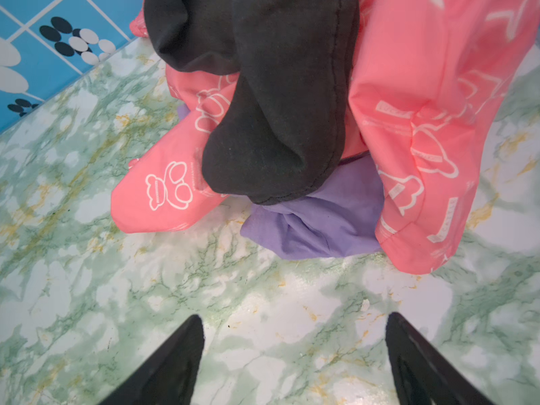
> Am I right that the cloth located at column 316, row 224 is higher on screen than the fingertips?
Yes.
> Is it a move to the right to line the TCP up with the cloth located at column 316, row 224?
Yes.
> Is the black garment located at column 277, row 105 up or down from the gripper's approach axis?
Up.
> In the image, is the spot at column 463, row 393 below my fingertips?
Yes.
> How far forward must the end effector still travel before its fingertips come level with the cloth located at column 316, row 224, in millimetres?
123 millimetres.
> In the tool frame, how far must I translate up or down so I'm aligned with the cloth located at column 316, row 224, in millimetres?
Down 34 millimetres.
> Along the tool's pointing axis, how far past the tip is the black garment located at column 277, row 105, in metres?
0.10 metres.
